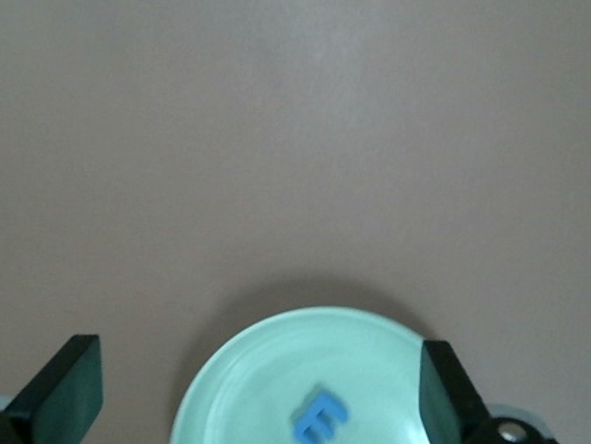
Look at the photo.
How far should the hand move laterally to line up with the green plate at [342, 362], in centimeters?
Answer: Right: 4.1 cm.
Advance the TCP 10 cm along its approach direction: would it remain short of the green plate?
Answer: Yes.
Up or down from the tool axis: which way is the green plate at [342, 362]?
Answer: Down.
